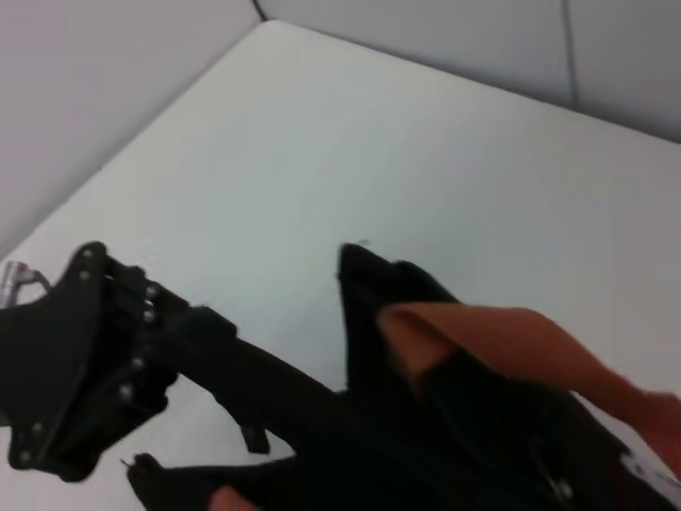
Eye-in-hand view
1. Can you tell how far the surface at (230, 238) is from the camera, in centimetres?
56.3 cm.
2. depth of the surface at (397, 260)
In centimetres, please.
48.1 cm.
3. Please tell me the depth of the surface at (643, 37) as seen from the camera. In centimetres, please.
42.2 cm.
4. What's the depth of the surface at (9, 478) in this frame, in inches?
19.8 in.
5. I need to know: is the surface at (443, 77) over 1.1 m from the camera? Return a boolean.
False
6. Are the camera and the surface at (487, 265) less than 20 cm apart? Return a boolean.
False
